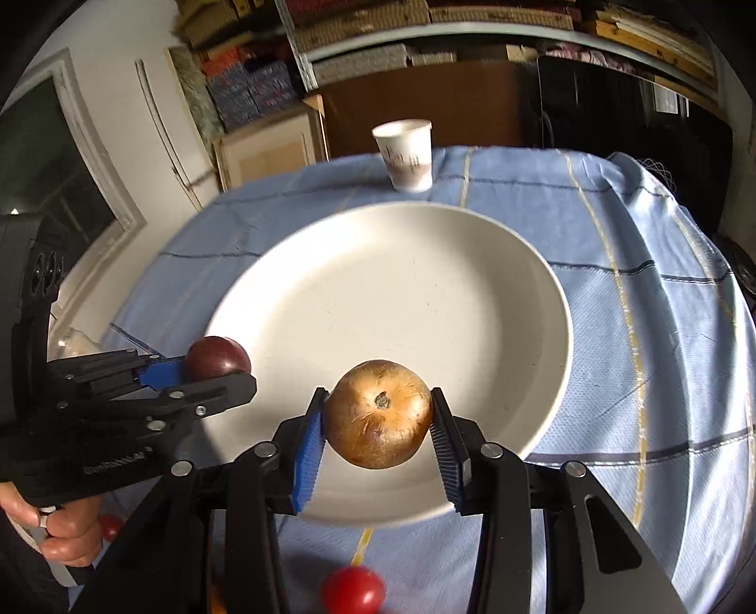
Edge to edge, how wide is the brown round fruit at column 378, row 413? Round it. 4 centimetres
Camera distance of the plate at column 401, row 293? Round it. 23 centimetres
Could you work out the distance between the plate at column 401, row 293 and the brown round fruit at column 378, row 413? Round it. 14 centimetres
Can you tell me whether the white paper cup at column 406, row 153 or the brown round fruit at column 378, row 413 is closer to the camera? the brown round fruit
